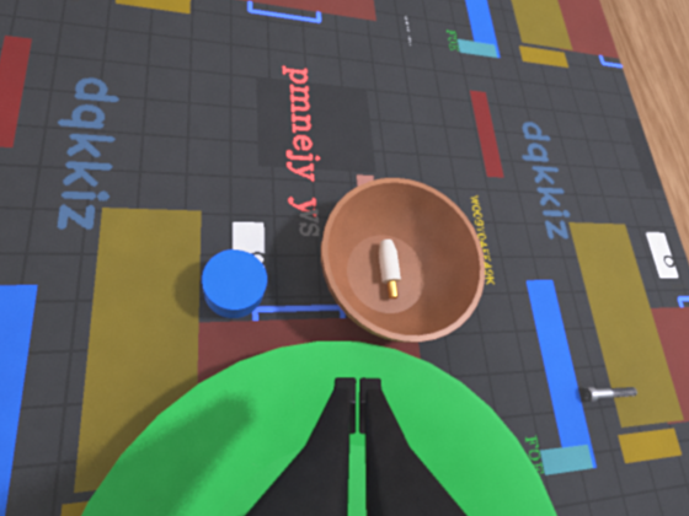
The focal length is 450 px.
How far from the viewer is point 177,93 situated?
11.50 inches

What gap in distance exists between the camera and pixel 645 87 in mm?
1433

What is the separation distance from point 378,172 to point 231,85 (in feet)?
0.375

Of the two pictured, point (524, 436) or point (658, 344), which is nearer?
point (524, 436)

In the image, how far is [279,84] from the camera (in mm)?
314

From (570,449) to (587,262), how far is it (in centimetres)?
13.2

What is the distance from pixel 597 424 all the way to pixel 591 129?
0.237 m

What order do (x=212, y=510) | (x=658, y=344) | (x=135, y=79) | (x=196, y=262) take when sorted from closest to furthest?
(x=212, y=510) → (x=196, y=262) → (x=135, y=79) → (x=658, y=344)

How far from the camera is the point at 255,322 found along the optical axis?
25.7 centimetres

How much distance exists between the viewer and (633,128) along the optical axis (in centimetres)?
39.2

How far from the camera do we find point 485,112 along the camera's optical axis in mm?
354

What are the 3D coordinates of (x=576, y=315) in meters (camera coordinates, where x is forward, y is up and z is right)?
(0.313, -0.040, 0.161)

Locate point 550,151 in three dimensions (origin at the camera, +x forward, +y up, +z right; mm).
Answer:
(358, 85, 164)

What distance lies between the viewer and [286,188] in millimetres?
289

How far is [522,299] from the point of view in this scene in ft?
1.004

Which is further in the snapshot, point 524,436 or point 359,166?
point 359,166

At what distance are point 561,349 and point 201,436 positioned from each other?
23.0 centimetres

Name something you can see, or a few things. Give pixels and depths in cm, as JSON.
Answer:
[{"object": "bowl", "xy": [423, 259], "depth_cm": 29.1}, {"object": "plug", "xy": [389, 267], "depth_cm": 27.2}, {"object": "cap", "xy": [234, 283], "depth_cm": 23.8}, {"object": "bolt", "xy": [607, 393], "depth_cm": 28.9}]
